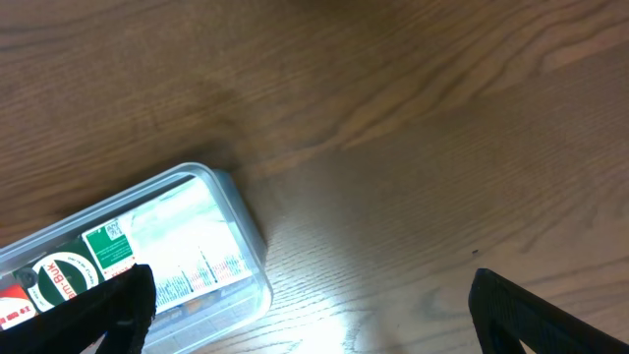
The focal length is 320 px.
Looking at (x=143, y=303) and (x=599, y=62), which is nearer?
(x=143, y=303)

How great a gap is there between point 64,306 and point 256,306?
0.274m

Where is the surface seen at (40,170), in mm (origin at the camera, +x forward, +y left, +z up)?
(325, 279, 5)

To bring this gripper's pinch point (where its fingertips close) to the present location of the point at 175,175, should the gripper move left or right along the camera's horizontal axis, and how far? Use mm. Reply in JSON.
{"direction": "left", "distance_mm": 115}

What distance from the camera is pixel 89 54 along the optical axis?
31.4 centimetres

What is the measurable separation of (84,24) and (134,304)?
34.0 centimetres

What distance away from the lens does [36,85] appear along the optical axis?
31.5cm

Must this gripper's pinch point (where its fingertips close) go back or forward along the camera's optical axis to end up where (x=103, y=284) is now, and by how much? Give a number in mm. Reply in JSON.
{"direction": "back", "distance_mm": 18}

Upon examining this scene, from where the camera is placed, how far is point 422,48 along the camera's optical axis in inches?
12.72

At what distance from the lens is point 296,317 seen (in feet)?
1.151

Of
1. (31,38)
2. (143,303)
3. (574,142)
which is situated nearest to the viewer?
(143,303)

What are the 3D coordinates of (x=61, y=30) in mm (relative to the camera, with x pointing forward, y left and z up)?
(310, 246, 142)

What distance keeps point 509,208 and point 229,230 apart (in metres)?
0.295

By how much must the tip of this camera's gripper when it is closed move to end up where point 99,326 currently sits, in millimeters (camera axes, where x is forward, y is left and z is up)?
(-23, 48, 0)

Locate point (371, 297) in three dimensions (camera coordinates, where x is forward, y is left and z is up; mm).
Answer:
(351, -65, -134)

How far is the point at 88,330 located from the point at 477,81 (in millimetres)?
364

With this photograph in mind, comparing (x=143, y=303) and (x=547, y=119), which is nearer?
(x=143, y=303)

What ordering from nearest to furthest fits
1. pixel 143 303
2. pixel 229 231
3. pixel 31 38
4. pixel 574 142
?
1. pixel 143 303
2. pixel 229 231
3. pixel 31 38
4. pixel 574 142

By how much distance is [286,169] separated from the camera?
0.332 metres

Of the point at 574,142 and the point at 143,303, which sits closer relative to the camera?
the point at 143,303

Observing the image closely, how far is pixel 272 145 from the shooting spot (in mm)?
329

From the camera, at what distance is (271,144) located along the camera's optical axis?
32.9cm

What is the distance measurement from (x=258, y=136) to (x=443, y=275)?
252 mm

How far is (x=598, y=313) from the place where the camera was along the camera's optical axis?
1.186 feet

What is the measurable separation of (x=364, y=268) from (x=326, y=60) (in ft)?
0.732

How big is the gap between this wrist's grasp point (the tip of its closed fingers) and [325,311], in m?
0.281

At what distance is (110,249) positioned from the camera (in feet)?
0.901
